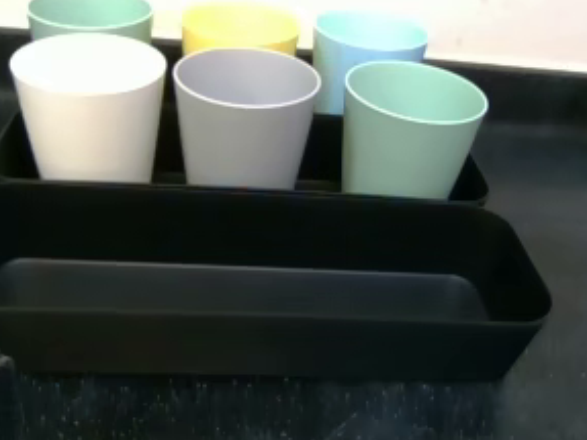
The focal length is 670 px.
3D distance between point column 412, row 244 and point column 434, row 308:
1.4 inches
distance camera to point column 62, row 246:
13.2 inches
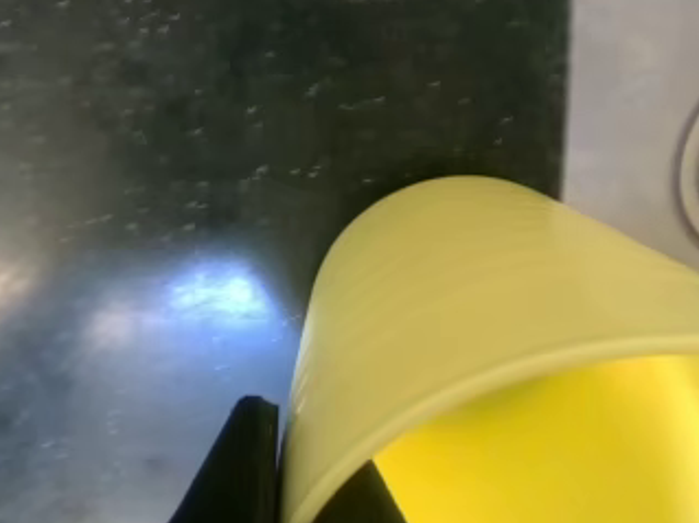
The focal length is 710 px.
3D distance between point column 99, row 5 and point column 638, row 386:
4.6 inches
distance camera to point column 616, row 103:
5.6 inches
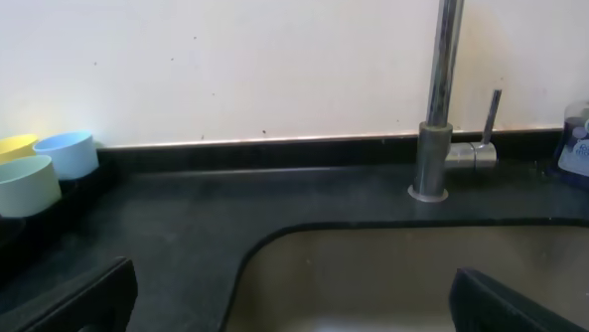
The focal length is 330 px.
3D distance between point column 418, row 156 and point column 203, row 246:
10.5 inches
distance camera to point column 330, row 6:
16.0 inches
